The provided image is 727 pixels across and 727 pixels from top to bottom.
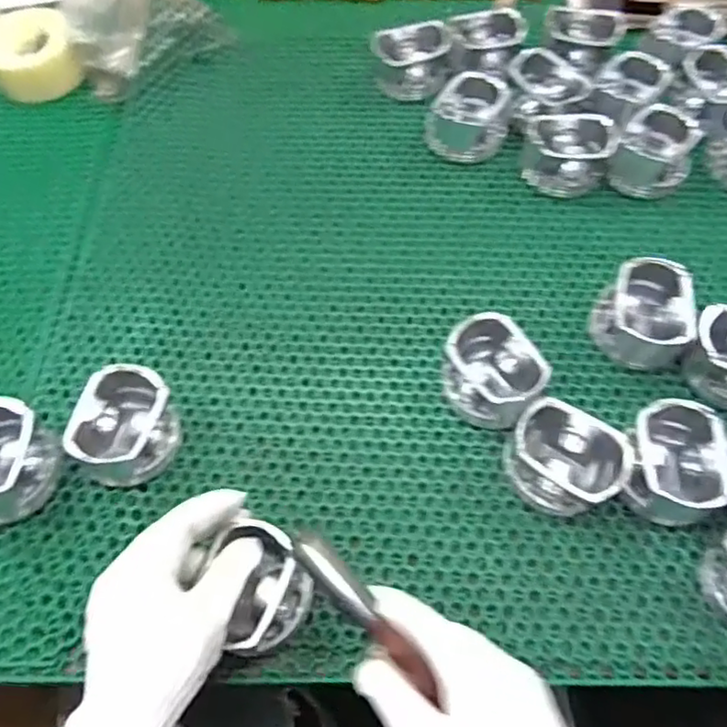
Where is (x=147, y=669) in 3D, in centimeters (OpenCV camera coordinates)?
(-11.8, 16.8, 34.5)

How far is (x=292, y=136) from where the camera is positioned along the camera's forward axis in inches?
25.24

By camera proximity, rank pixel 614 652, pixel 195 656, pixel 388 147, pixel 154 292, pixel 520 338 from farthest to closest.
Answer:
pixel 388 147 → pixel 154 292 → pixel 520 338 → pixel 614 652 → pixel 195 656

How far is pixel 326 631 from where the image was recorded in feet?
1.366

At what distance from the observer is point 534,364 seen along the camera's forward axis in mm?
460

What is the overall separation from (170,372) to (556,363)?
0.311m

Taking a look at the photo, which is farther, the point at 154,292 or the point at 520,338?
the point at 154,292

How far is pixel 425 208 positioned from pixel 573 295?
157 millimetres

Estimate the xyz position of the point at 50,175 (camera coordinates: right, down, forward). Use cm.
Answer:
(-31.2, -18.7, 62.8)

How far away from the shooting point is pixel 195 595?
364mm

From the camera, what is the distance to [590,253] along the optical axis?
0.560 m

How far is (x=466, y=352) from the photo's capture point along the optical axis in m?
0.500

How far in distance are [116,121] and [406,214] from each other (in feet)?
1.059

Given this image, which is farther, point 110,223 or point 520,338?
point 110,223

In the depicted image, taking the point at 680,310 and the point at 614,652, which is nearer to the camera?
the point at 614,652

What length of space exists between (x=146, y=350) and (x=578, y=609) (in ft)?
1.251

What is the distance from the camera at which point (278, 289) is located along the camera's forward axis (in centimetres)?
55.2

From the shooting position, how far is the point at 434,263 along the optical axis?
561 mm

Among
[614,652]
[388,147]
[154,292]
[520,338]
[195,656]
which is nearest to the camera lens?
[195,656]

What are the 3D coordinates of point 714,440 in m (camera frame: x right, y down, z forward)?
(0.242, 0.053, 0.433)

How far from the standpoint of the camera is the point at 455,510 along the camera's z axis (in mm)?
454

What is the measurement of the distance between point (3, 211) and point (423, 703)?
1.868 ft

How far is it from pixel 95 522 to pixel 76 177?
1.172ft
